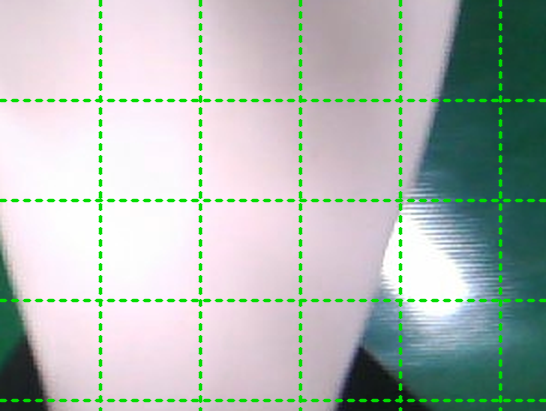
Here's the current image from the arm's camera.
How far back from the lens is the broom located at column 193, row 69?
7.1 centimetres, roughly.

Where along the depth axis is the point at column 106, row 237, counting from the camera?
The depth is 7.7 centimetres.

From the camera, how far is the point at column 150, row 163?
Estimated at 7.4 centimetres.

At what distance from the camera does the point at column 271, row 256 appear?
Around 7.9 centimetres.

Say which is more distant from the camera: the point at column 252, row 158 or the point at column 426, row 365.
Looks like the point at column 426, row 365.

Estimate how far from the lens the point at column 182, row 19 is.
Maybe 7.0 centimetres.

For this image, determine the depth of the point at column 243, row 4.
I'd estimate 7.0 centimetres.

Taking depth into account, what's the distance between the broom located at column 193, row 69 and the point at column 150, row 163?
I get 0.9 centimetres.

